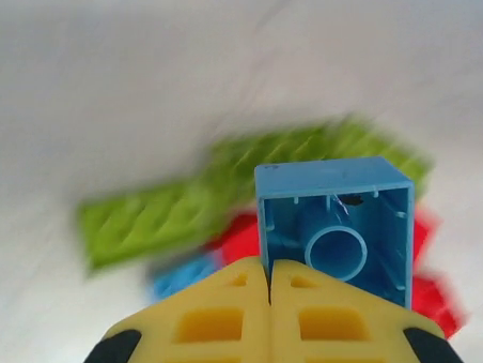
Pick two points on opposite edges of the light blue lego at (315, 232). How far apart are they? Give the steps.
Actual size ≈ 3.3 cm
Edge pixels: (259, 232), (413, 232)
Apparent size = 413 - 259 = 154 px
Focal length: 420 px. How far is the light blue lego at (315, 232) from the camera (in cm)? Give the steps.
Depth = focal length * actual size / apparent size = 420 * 3.3 / 154 = 9.0 cm
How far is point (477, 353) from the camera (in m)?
0.26
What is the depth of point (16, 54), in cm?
19.0
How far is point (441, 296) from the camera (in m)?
0.24
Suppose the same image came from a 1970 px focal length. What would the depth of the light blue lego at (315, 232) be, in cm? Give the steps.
Depth = focal length * actual size / apparent size = 1970 * 3.3 / 154 = 42.2 cm
